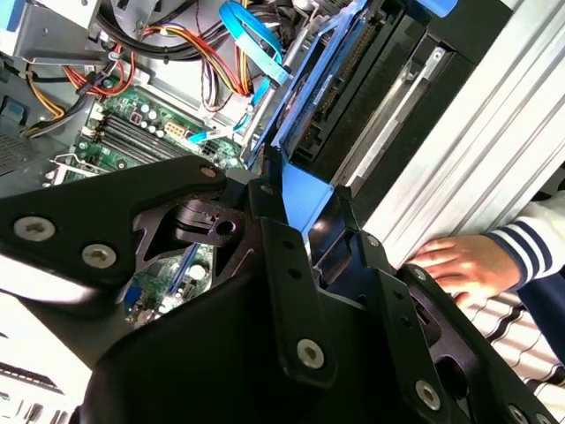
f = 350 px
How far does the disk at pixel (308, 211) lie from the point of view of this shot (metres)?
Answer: ~0.139 metres
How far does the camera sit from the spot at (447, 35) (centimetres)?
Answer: ~21.2 centimetres
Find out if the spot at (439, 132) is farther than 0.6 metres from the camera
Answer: No
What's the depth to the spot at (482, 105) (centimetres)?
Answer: ~39.9 centimetres
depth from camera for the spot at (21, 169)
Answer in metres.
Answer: ~0.308 metres
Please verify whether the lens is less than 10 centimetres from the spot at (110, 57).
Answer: No
